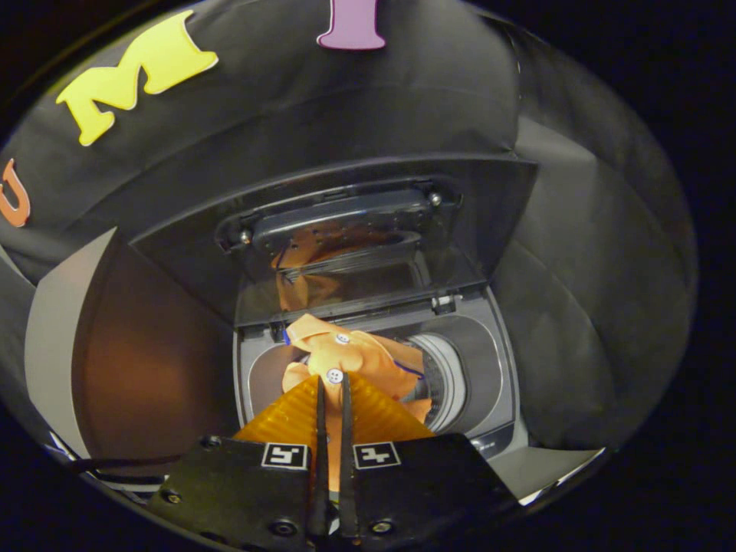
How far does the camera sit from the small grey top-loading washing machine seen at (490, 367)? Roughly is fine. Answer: The camera is 0.28 m from the small grey top-loading washing machine seen at (490, 367).
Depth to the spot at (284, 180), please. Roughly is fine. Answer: I'd say 0.14 m.
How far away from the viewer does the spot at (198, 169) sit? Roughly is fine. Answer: 0.38 m, roughly.
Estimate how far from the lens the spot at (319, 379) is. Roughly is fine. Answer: The camera is 0.13 m from the spot at (319, 379).
